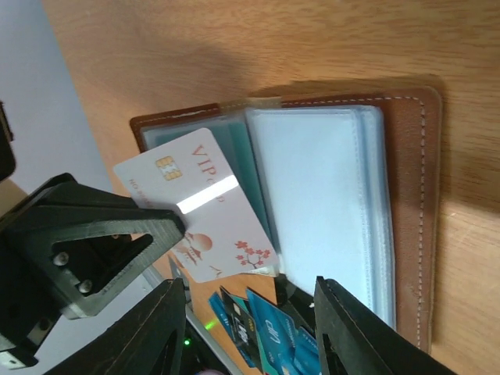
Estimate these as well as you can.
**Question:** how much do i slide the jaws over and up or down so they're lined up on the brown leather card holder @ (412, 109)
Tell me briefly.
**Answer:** 5 centimeters to the right and 5 centimeters up should do it.

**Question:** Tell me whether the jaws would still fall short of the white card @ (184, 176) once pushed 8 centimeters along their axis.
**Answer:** no

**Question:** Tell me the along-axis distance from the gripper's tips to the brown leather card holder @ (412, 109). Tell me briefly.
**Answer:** I'd say 2 centimeters.

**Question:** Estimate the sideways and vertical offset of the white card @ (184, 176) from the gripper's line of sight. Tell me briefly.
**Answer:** The offset is 3 centimeters to the left and 1 centimeter up.

